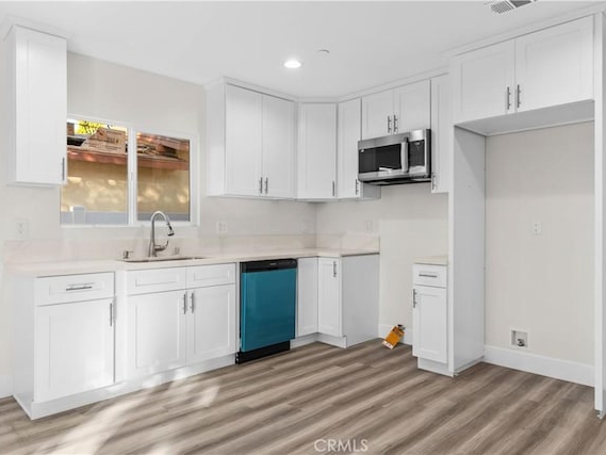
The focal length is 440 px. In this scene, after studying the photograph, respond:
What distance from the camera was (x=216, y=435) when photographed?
2.51 metres

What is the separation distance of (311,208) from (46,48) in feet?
10.1

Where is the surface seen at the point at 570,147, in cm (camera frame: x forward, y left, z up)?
(339, -207, 62)

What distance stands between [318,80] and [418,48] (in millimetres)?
1049

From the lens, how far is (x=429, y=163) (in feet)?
12.7

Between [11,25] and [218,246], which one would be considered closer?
[11,25]

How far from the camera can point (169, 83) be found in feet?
13.1

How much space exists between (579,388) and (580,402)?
0.30 meters

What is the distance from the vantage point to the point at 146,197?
3.89m

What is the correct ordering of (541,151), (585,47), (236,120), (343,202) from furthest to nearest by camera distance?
(343,202) > (236,120) > (541,151) > (585,47)

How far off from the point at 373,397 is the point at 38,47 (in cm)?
334

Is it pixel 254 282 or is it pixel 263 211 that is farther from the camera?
pixel 263 211

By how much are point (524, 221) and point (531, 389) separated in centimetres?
132

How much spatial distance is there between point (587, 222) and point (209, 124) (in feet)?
10.9

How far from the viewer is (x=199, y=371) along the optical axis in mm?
3560

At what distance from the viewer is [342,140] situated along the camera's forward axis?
15.3 ft

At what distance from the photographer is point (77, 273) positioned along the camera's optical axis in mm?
2853

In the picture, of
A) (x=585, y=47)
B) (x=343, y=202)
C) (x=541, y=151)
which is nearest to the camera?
(x=585, y=47)

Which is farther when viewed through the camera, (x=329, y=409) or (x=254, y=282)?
(x=254, y=282)

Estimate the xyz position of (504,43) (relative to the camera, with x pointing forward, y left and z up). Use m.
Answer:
(3.14, -1.45, 1.32)

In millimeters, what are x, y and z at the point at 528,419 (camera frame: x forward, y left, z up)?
(2717, -1403, -1191)

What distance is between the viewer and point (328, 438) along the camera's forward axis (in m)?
2.48

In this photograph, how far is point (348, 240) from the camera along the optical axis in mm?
4979
